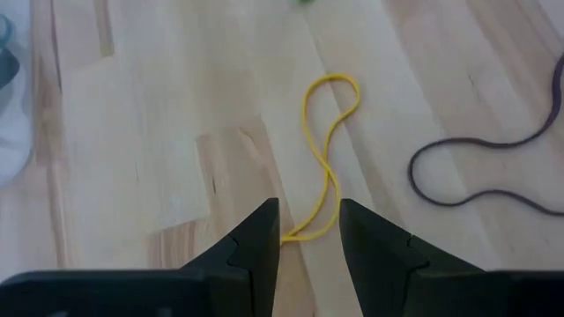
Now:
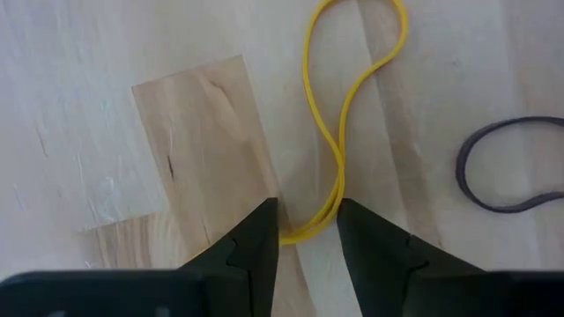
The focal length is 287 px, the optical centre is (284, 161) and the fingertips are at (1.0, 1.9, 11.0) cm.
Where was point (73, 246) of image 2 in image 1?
[140, 246]
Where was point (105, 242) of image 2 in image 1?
[164, 242]
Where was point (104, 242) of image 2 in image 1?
[163, 242]
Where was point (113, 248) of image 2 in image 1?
[169, 247]
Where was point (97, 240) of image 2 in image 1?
[159, 241]
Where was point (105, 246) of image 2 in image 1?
[163, 245]
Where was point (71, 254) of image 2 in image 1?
[137, 253]
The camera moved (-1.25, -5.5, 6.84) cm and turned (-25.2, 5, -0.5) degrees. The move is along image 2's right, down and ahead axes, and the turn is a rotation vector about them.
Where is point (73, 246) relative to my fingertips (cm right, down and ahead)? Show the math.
In image 1: (140, 246)
Lens distortion: small
With the camera's turn undone = (140, 246) rotated by (25.2, -5, 0.5) degrees = (112, 117)
Shift in y = 117 − 246 = -129 px
Pixels from centre = 117 − 161 = -44 px
Depth = (focal length × move down − pixels from centre × move ahead) ÷ shift = (287 × (-5.5) − (-44) × 6.84) ÷ (-129) = (-1578.5 − (-300.96)) ÷ (-129) = -1277.54 ÷ (-129) = 9.9 cm
Right of the camera = (x − centre x) × depth ÷ focal length = (73 − 284) × 9.9 ÷ 287 = -7.3 cm
Down from the camera = (y − centre y) × depth ÷ focal length = (246 − 161) × 9.9 ÷ 287 = 2.9 cm
From the fingertips = (right, down, depth) − fingertips = (-7.3, 2.9, 9.9) − (1.0, 1.9, 11.0) = (-8.3, 1.0, -1.1) cm
Would the fingertips close on that exact spot? no
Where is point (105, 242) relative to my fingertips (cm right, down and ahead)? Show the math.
In image 1: (164, 242)
Lens distortion: small
With the camera's turn undone = (164, 242) rotated by (25.2, -5, 0.5) degrees = (136, 113)
Shift in y = 113 − 242 = -129 px
Pixels from centre = 113 − 161 = -48 px
Depth = (focal length × move down − pixels from centre × move ahead) ÷ shift = (287 × (-5.5) − (-48) × 6.84) ÷ (-129) = (-1578.5 − (-328.32)) ÷ (-129) = -1250.18 ÷ (-129) = 9.7 cm
Right of the camera = (x − centre x) × depth ÷ focal length = (105 − 284) × 9.7 ÷ 287 = -6.0 cm
Down from the camera = (y − centre y) × depth ÷ focal length = (242 − 161) × 9.7 ÷ 287 = 2.7 cm
From the fingertips = (right, down, depth) − fingertips = (-6.0, 2.7, 9.7) − (1.0, 1.9, 11.0) = (-7.0, 0.8, -1.3) cm
Would the fingertips close on that exact spot? no
